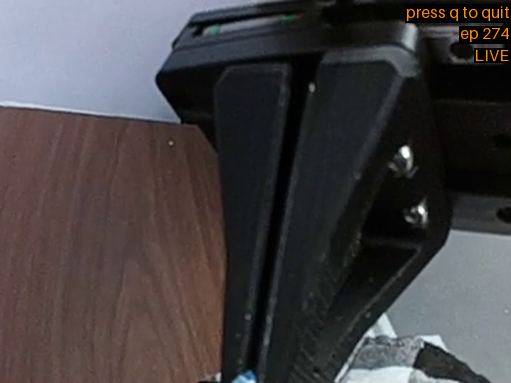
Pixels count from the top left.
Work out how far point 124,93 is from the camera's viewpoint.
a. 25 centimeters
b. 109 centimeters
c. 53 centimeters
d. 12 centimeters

c

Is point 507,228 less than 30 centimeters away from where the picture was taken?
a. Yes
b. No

a

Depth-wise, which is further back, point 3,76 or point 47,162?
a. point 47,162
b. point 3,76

b

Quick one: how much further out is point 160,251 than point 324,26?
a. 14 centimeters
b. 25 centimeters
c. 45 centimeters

b

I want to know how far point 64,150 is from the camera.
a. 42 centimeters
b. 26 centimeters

a

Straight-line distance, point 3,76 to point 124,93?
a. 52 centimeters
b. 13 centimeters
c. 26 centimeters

b

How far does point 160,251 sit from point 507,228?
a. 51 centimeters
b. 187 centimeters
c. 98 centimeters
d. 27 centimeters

d

